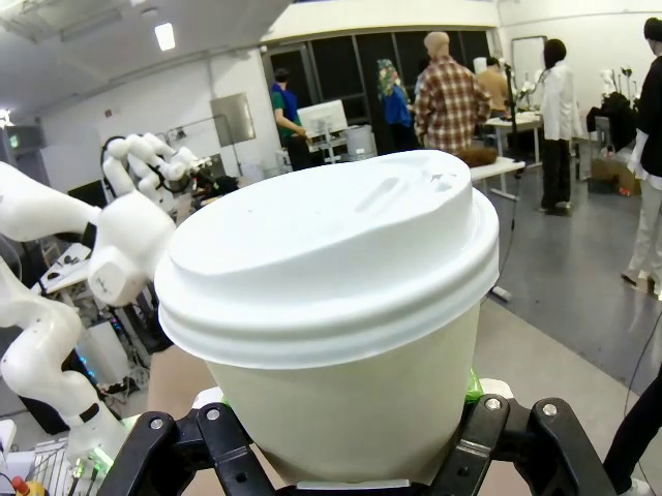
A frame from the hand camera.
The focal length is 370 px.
What is the distance between the point at (581, 226) and the point at (533, 254), measured point to point (m)? Leave out the unit.
Answer: 0.80
Is the point at (619, 145) at less than 6 m from the camera?
Answer: yes
Camera distance of the point at (581, 226) (m)? Leave out the unit.
Answer: 2.99
Does the camera see the point at (569, 323) from a shorter distance than the point at (467, 116)?
Answer: yes
Which of the point at (533, 254) and the point at (121, 141) is at the greater distance from the camera?
Answer: point at (533, 254)
Does the gap between the lens and the point at (241, 99) exceed 4 m?
Answer: yes
